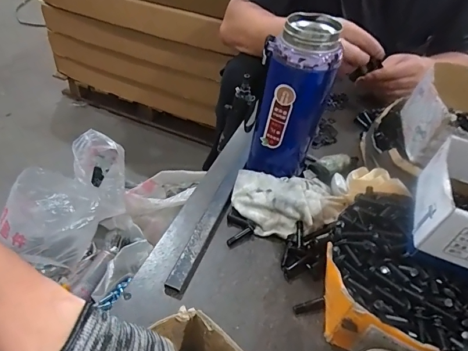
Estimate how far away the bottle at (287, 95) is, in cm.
45.3
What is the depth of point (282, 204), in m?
0.456
